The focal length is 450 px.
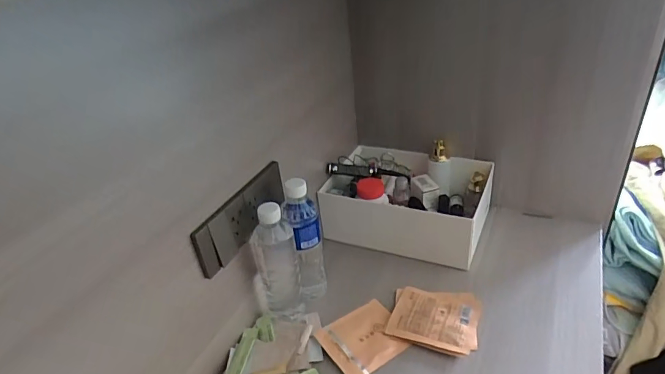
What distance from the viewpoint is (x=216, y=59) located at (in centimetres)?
62.1

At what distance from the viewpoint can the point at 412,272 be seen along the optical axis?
2.727 feet

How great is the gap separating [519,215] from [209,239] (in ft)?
2.09

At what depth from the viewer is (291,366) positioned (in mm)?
632

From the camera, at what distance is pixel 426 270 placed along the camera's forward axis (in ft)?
2.67

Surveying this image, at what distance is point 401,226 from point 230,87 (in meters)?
0.37

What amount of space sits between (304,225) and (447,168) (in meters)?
0.34

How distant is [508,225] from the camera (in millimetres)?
885

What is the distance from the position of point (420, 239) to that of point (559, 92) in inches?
16.76

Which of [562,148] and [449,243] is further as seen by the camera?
[562,148]

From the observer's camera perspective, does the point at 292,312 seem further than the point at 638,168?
No

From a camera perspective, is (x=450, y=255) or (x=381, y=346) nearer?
(x=381, y=346)

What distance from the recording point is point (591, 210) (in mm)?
842

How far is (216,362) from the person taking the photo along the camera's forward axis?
25.37 inches

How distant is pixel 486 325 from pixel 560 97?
0.50 meters

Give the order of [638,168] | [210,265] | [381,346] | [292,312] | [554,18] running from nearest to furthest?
[210,265] → [381,346] → [292,312] → [554,18] → [638,168]

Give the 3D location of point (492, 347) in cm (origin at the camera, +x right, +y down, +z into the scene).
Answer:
(23.6, 23.7, 64.7)

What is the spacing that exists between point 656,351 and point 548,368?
0.45m

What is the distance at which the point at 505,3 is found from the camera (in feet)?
2.43

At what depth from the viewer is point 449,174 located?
87.2 cm

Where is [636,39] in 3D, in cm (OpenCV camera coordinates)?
(58.1, -28.2, 84.8)

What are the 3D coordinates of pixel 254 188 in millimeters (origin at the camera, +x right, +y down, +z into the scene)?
(-113, 2, 650)

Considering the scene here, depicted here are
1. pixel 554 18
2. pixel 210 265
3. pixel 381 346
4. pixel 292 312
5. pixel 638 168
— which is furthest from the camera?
pixel 638 168
